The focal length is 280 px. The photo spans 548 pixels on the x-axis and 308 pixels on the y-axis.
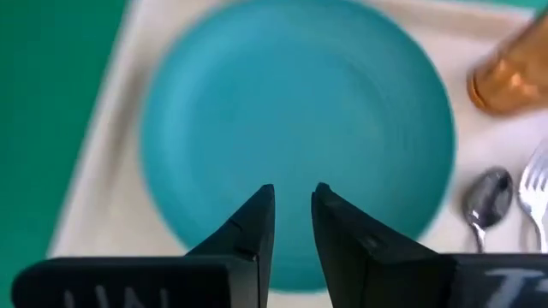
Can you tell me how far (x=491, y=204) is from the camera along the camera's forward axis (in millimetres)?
234

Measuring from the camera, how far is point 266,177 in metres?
0.239

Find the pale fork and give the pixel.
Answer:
[533,192]

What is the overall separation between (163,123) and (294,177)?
121 millimetres

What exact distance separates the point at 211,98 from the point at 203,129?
0.029 m

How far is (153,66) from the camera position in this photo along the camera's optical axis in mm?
268

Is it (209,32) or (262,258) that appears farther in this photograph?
(209,32)

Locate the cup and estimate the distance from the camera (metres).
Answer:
(509, 73), 0.221 metres

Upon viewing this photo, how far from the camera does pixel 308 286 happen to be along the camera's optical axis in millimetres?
206

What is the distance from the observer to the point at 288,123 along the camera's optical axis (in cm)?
24.9

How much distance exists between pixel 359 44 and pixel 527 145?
0.591ft

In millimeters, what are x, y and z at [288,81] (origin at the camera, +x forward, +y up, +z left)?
(255, 66, -14)

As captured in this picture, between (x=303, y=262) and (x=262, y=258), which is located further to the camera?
(x=303, y=262)

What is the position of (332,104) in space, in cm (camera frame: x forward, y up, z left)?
(25.2, 4.4, -5.4)

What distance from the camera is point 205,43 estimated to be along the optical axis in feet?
0.796

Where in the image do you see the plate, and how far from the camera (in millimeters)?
(294, 128), 248 millimeters

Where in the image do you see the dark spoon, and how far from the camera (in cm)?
[486,201], 23.5 cm

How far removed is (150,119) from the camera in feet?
0.749

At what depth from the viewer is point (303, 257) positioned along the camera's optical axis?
224 mm

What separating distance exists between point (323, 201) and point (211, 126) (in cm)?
17.8
